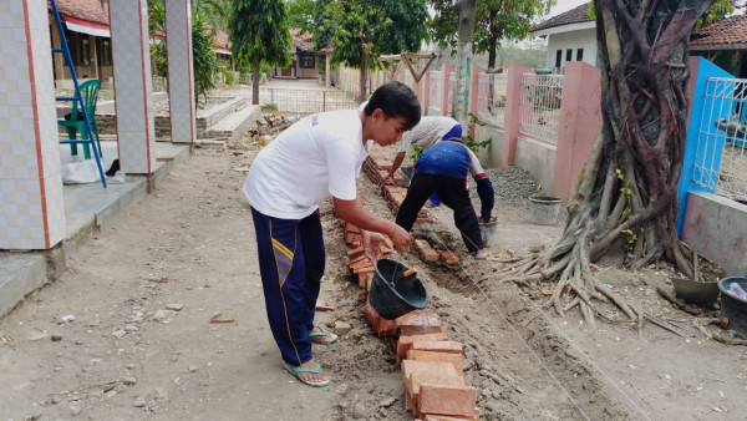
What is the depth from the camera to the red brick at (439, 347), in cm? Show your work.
Edges: (411, 344), (462, 347)
Physical span parallel to the image plane ≈ 27.1 cm
Span in the image = √((462 − 411)² + (347 − 344)²) = 51 px
Focal length ≈ 570 px
Distance = focal length × physical span ÷ span in the image = 570 × 27.1 ÷ 51 = 302.9 cm
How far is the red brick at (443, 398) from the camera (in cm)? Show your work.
Edges: (418, 397), (476, 401)
Physical span parallel to the image plane ≈ 26.0 cm
Span in the image = √((476 − 418)² + (401 − 397)²) = 58 px
Distance = focal length × physical span ÷ span in the image = 570 × 26.0 ÷ 58 = 255.5 cm
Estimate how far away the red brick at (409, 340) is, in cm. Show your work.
Edges: (396, 361), (447, 334)
Physical span parallel to the image plane ≈ 32.5 cm
Span in the image = √((447 − 396)² + (361 − 334)²) = 58 px
Distance = focal length × physical span ÷ span in the image = 570 × 32.5 ÷ 58 = 319.4 cm
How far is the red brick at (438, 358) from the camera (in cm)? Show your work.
Edges: (408, 350), (462, 366)
Physical span parallel to the image plane ≈ 29.5 cm
Span in the image = √((462 − 408)² + (366 − 350)²) = 56 px
Distance = focal length × physical span ÷ span in the image = 570 × 29.5 ÷ 56 = 300.3 cm
